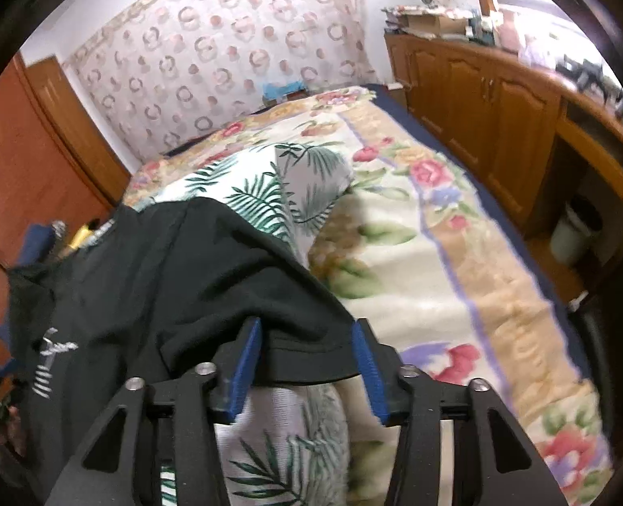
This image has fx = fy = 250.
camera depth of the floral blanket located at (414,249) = 42.3cm
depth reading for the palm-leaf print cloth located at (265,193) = 19.7cm
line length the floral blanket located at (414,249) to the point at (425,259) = 2.9cm
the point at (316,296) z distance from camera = 13.7cm
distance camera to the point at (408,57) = 119.1cm
